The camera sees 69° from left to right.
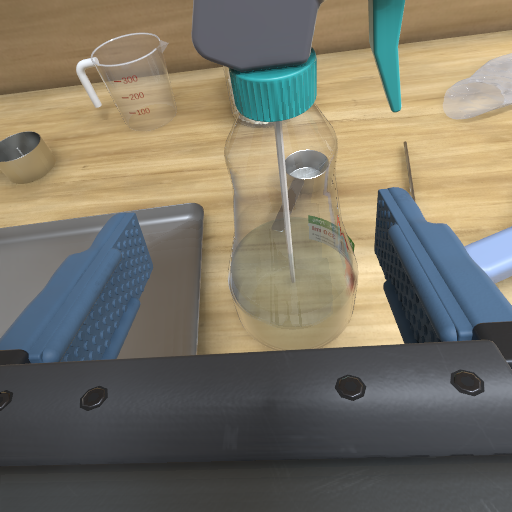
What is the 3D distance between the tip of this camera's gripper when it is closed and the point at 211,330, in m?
0.165

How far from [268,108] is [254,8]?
0.034 meters

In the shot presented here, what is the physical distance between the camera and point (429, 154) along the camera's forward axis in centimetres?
39.3

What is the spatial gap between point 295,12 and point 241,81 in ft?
0.099

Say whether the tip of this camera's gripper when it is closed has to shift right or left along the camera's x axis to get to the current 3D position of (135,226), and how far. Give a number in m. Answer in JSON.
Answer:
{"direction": "left", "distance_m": 0.049}

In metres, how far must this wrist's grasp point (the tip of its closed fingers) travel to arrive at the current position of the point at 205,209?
0.241

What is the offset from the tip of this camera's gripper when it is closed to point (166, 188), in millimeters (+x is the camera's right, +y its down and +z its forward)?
(-100, -65, 261)

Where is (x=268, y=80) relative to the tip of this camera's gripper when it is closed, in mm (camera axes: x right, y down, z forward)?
(4, -55, -14)

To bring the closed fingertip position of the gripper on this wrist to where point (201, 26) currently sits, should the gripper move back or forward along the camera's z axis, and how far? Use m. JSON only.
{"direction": "back", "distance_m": 0.023}

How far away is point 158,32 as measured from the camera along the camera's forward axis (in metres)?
0.540

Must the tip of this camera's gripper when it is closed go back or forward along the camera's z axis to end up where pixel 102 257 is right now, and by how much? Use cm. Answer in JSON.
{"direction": "back", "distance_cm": 3.0}

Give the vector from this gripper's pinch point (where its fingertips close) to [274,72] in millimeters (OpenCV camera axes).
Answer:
(7, -59, -12)

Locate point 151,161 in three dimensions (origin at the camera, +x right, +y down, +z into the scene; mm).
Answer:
(-126, -114, 449)

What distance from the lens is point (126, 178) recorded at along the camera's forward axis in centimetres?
43.5

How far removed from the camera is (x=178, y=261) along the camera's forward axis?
0.345 meters

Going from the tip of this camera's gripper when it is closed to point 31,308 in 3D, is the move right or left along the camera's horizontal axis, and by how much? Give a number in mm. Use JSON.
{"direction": "left", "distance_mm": 63}

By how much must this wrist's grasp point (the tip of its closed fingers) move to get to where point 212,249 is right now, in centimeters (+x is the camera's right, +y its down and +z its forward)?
(-4.1, 0.4, 19.7)

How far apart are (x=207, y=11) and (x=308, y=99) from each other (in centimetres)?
4.9

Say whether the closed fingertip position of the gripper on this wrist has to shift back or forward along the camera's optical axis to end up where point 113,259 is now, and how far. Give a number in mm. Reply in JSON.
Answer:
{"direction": "back", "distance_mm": 29}

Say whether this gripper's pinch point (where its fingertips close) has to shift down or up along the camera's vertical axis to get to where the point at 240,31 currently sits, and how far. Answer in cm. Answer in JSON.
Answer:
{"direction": "up", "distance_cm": 6.9}
